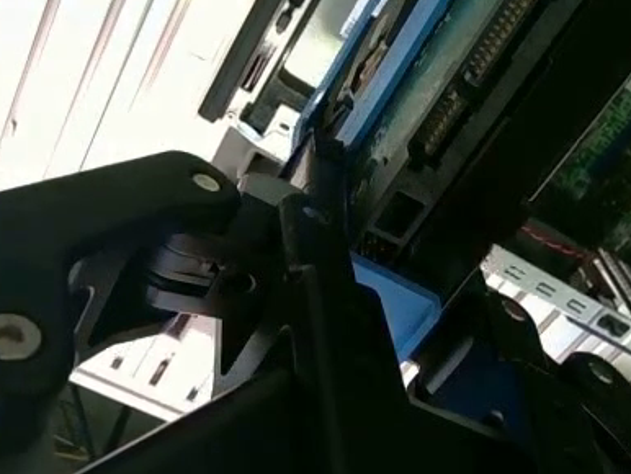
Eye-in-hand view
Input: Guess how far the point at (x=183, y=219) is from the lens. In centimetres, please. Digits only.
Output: 10.6
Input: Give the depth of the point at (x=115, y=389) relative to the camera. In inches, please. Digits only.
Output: 25.7
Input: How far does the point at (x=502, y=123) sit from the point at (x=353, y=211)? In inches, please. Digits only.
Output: 1.5
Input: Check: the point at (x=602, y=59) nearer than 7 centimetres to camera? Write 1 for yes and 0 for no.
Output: 0
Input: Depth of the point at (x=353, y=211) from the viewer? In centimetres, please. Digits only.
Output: 14.4
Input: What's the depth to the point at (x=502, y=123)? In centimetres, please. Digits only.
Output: 12.0
